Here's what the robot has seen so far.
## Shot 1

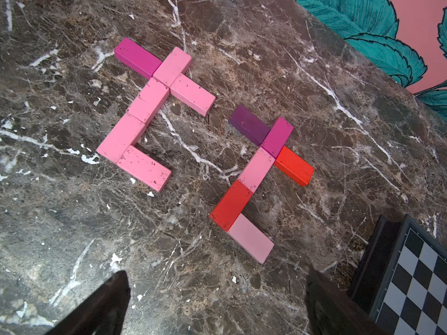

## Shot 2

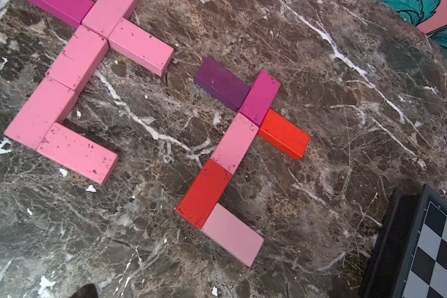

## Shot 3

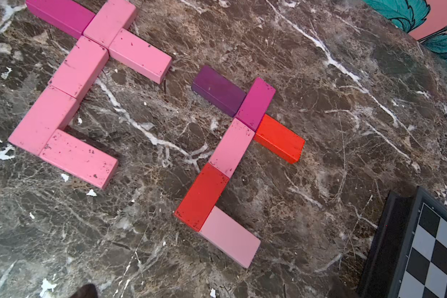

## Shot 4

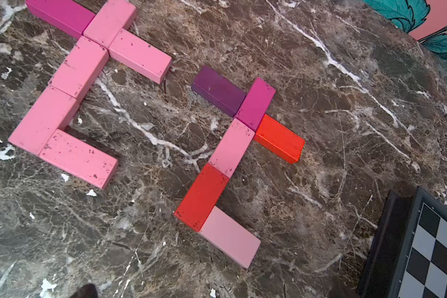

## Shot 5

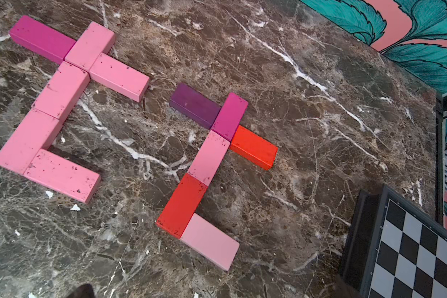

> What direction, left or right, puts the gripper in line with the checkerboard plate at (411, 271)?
Right
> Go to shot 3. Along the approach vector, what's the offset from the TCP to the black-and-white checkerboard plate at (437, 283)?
12.5 cm
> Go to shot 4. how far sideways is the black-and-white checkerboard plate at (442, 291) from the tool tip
Right: 25.8 cm
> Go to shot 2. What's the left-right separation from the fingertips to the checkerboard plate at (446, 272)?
Right: 26.3 cm
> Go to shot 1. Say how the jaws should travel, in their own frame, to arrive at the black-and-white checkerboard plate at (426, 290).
Right: 29.4 cm, down: 16.8 cm and forward: 10.7 cm
